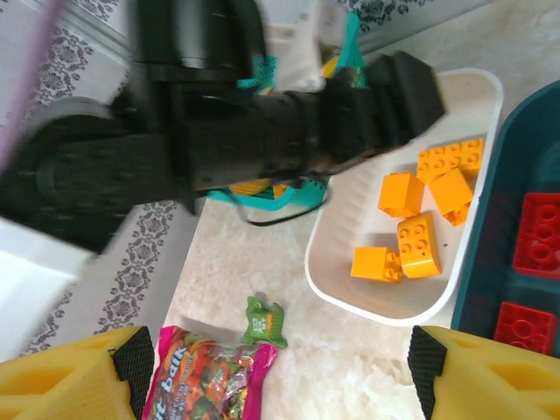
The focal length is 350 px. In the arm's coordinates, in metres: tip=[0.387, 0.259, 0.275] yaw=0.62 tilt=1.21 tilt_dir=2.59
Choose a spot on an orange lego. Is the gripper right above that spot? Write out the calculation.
Orange lego: at (415, 232)
Where the gripper would land: (539, 401)
Offset right in the image ≈ -0.047 m
Offset up in the image ≈ 0.150 m
Image right, in the arm's axes = (cos(yaw), sin(yaw)) = (cos(0.62), sin(0.62)) = (0.814, 0.581)
Image up, in the arm's axes = (-sin(yaw), cos(yaw)) = (-0.581, 0.814)
Move = offset right · image right + offset up · image up = -0.047 · (0.814, 0.581) + 0.150 · (-0.581, 0.814) = (-0.125, 0.095) m
Goal = tip + move = (0.387, 0.259) + (-0.125, 0.095) = (0.262, 0.354) m
Length of the move = √((-0.125)² + 0.095²) = 0.157 m
Lined up (within 0.02 m)? 0.157 ≥ 0.02, so no
